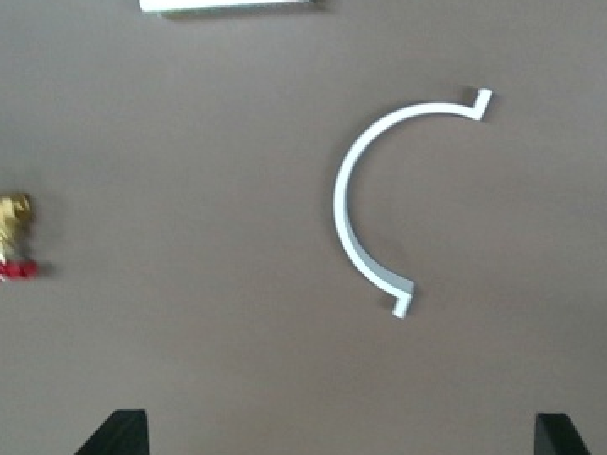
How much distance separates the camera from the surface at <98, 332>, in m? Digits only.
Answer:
0.620
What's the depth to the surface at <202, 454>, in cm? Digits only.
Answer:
63.4
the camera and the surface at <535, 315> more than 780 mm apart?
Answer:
Nope
